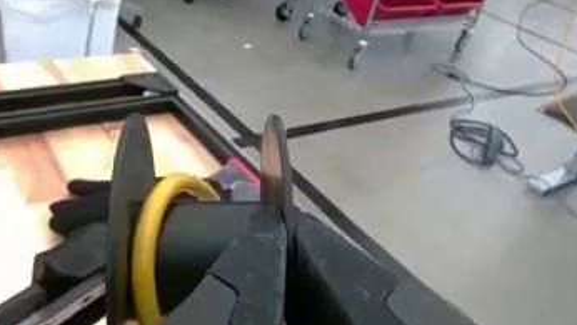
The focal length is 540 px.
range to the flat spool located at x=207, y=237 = 12 centimeters
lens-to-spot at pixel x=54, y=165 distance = 56 centimeters
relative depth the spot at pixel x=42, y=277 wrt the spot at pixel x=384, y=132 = -233 centimeters
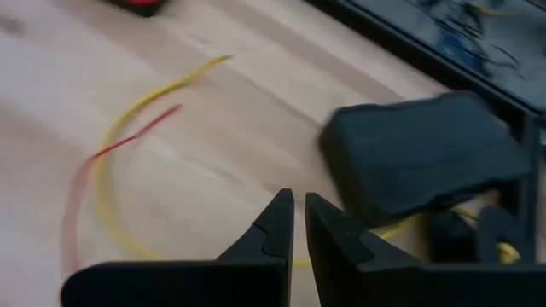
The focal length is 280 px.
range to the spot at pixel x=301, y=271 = 19 centimeters
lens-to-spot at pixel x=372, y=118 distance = 21 centimeters
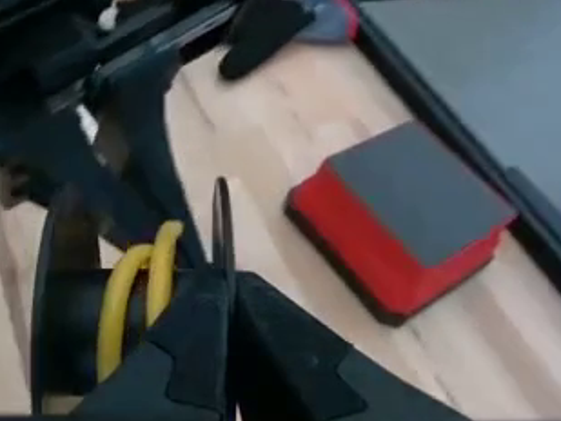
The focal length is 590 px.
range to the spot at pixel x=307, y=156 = 46 centimeters
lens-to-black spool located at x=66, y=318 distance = 10 centimeters
